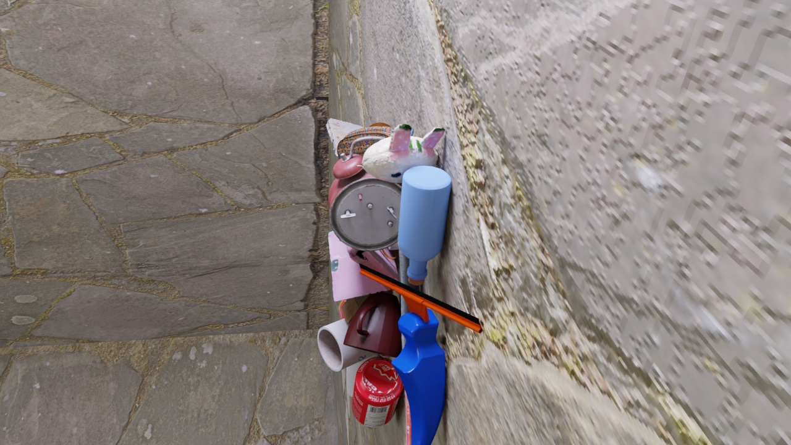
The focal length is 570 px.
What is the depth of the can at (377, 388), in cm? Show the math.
Edges: (376, 357), (376, 427)
Physical span parallel to the image plane ≈ 11.2 cm
Span in the image = 427 - 357 = 70 px
Depth = focal length · physical span / span in the image = 570 · 11.2 / 70 = 91.2 cm
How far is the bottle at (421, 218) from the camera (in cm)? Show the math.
Edges: (428, 166), (418, 284)
Physical span parallel to the image plane ≈ 12.2 cm
Span in the image = √((428 - 418)² + (284 - 166)²) = 118 px
Depth = focal length · physical span / span in the image = 570 · 12.2 / 118 = 58.9 cm
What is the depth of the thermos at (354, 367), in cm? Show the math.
Edges: (351, 299), (351, 397)
Physical span parallel to the image plane ≈ 19.9 cm
Span in the image = 397 - 299 = 98 px
Depth = focal length · physical span / span in the image = 570 · 19.9 / 98 = 115.7 cm
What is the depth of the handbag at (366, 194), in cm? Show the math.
Edges: (375, 124), (367, 251)
Physical span parallel to the image plane ≈ 18.2 cm
Span in the image = √((375 - 367)² + (251 - 124)²) = 127 px
Depth = focal length · physical span / span in the image = 570 · 18.2 / 127 = 81.7 cm
